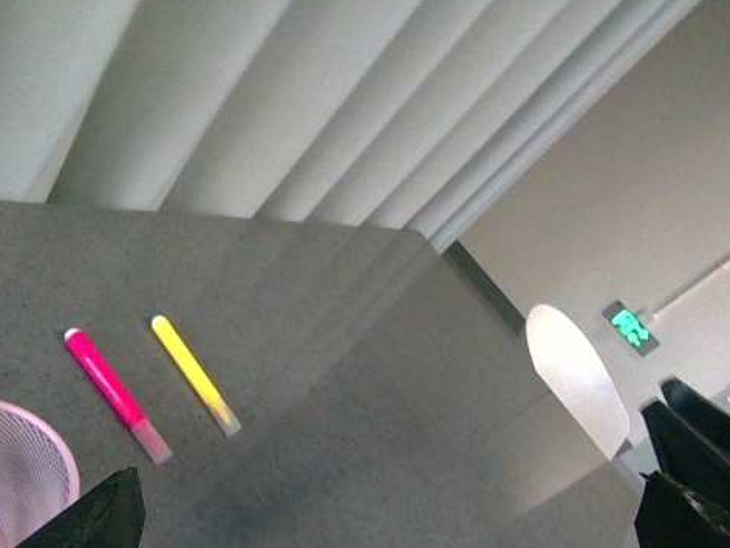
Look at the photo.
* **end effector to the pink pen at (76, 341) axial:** 13.8 inches
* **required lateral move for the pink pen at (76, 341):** left
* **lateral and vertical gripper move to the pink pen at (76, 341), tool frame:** left: 8.1 inches, then down: 6.1 inches
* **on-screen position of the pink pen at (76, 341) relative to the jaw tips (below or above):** above
